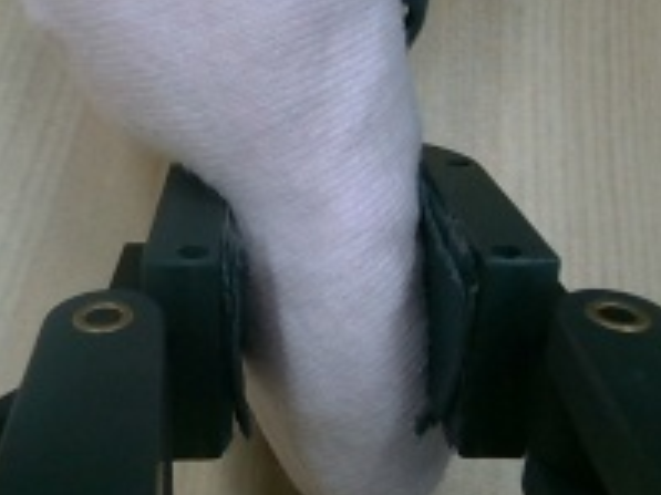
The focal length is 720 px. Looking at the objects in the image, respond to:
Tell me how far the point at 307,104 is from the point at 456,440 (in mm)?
41

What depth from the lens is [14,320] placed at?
110 mm

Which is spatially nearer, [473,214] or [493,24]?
[473,214]

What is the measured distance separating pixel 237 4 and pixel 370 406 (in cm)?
4.7

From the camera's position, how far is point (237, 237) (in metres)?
0.085

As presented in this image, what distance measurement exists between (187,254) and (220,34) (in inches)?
0.91

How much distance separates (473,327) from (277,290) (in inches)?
0.89

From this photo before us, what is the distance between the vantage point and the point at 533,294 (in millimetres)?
76

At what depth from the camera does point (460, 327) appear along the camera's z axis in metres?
0.078

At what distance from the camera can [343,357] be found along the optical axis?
8.4 cm

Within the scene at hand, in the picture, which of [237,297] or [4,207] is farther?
[4,207]

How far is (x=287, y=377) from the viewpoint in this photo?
0.285ft

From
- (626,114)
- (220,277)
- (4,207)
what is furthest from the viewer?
(626,114)

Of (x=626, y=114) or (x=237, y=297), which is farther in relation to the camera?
(x=626, y=114)

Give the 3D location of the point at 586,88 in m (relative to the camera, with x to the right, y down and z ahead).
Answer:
(0.048, -0.030, 0.139)

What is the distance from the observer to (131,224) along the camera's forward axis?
118mm

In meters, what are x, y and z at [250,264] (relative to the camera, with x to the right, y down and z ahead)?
(-0.010, 0.002, 0.086)

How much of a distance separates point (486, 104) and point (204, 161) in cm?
7.0

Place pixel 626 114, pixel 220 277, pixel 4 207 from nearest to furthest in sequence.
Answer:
pixel 220 277, pixel 4 207, pixel 626 114

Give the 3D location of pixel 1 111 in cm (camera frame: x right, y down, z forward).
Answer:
(-5.7, -2.4, 12.1)

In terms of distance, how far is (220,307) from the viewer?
0.075 metres

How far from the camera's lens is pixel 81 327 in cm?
6.8
